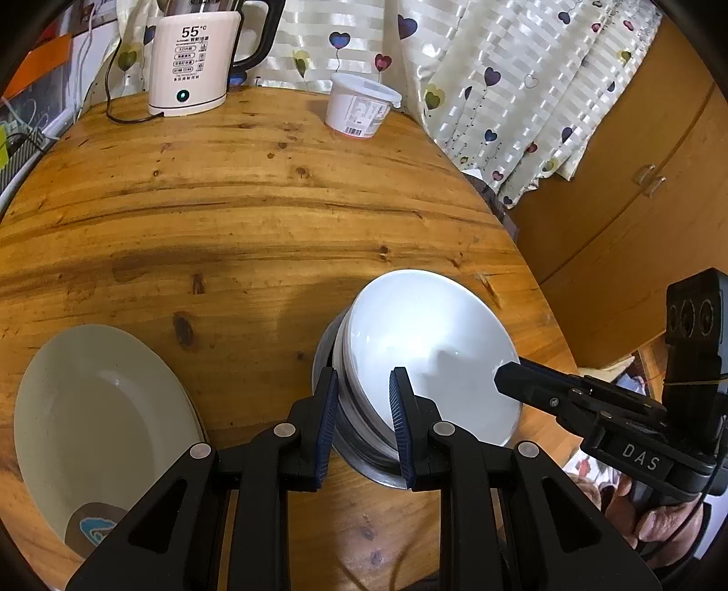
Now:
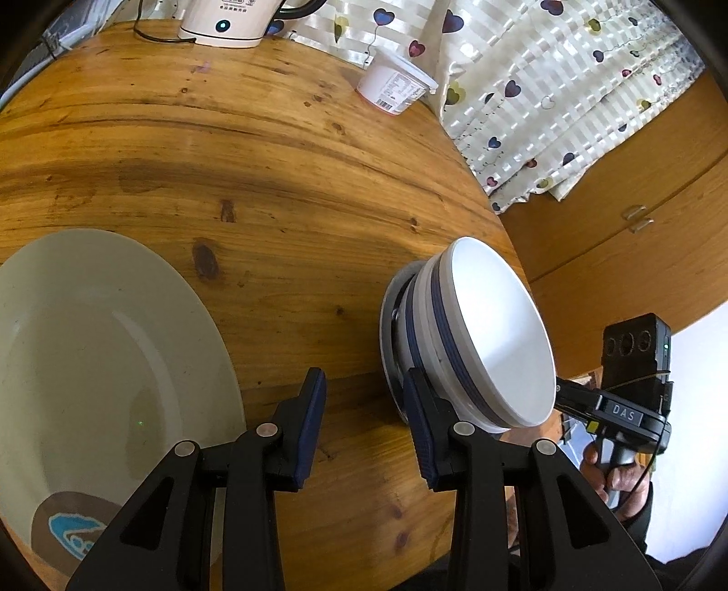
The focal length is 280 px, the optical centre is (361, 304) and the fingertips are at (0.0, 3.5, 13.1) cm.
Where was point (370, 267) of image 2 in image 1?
[330, 307]
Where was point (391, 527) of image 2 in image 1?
[363, 545]
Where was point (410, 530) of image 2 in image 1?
[385, 549]
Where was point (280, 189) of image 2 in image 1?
[241, 253]
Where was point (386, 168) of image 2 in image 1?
[352, 200]
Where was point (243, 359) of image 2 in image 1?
[216, 406]
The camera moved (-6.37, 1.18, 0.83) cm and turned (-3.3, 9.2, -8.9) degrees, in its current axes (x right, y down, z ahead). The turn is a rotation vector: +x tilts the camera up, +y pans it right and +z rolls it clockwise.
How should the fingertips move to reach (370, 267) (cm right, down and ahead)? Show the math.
Same point in image 1: (330, 307)
Lens distortion: small
Without the rotation = (330, 307) rotated by (3.3, -9.2, 8.9) degrees = (285, 282)
Shift in x = 285 - 370 = -85 px
Pixels from centre = 285 - 361 = -76 px
Depth = (focal length * move right - pixels from centre * move ahead) / shift = (280 * (-6.37) - (-76) * 0.83) / (-85) = (-1783.6 - (-63.08)) / (-85) = -1720.52 / (-85) = 20.2 cm
Right of the camera = (x - centre x) * depth / focal length = (370 - 361) * 20.2 / 280 = 0.6 cm
Down from the camera = (y - centre y) * depth / focal length = (267 - 304) * 20.2 / 280 = -2.7 cm
Offset = (right, down, depth) - fingertips = (0.6, -2.7, 20.2) - (0.0, 3.5, 13.1) = (0.6, -6.2, 7.1) cm
Between the fingers? no
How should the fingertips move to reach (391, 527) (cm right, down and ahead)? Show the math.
Same point in image 1: (363, 545)
Lens distortion: too large to triangulate
Depth: about 12.9 cm
Right of the camera: about 1.8 cm
Down from the camera: about 13.5 cm
Offset = (right, down, depth) - fingertips = (1.8, 13.5, 12.9) - (0.0, 3.5, 13.1) = (1.8, 10.0, -0.2) cm
Between the fingers? no
